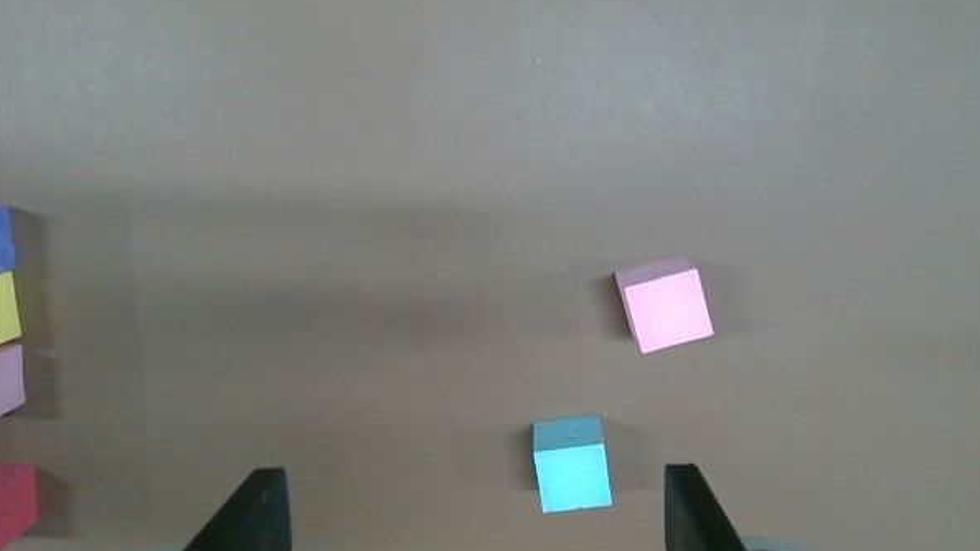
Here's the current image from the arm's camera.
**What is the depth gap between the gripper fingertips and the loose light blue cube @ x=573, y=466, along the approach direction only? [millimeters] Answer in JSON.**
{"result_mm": 373}

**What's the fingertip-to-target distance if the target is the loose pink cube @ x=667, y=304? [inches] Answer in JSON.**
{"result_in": 15.2}

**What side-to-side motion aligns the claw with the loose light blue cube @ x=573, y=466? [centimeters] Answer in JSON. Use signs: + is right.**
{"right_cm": 6.0}

